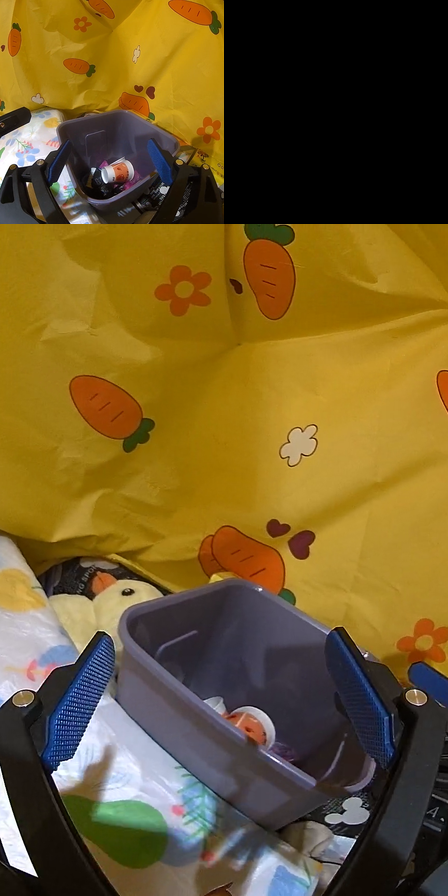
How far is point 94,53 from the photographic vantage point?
470 mm

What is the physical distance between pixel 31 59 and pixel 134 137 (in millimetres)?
550

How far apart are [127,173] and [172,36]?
0.42 metres

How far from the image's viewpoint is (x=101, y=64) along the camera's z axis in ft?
1.67

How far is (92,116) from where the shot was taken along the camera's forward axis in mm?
317

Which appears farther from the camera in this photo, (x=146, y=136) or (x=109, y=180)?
(x=146, y=136)

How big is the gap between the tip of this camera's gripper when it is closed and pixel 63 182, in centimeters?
17.8

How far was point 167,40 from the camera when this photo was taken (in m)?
0.23

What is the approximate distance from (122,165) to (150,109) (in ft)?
0.80

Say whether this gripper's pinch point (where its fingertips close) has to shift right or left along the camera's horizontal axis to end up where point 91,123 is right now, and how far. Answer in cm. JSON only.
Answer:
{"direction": "left", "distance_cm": 5.9}

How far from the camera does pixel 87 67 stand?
1.635 feet

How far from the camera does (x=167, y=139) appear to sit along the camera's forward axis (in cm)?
23.2

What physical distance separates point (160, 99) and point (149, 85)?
6.6 centimetres

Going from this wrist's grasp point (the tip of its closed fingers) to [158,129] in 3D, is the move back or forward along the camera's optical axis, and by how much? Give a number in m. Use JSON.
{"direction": "forward", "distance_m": 0.131}

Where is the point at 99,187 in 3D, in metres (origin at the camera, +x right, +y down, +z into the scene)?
(-0.036, 0.229, 0.264)

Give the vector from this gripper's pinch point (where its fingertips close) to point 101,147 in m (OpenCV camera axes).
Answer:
(-0.035, 0.089, 0.233)

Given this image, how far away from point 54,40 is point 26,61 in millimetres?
174

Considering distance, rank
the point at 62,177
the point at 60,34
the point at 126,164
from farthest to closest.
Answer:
the point at 60,34, the point at 126,164, the point at 62,177

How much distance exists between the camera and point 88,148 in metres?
0.34

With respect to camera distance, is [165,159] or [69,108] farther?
[69,108]

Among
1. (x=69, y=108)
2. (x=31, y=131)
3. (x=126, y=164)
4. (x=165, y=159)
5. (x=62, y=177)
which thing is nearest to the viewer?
(x=165, y=159)

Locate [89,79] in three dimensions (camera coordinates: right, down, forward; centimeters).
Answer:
(-12.0, -17.1, 53.6)

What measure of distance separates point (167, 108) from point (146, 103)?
0.10 metres

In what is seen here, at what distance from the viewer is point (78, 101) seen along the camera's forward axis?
1.817 feet

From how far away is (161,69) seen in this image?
29.9cm

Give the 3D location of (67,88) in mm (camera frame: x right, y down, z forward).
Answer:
(-230, -123, 510)

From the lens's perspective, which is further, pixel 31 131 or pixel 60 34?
pixel 60 34
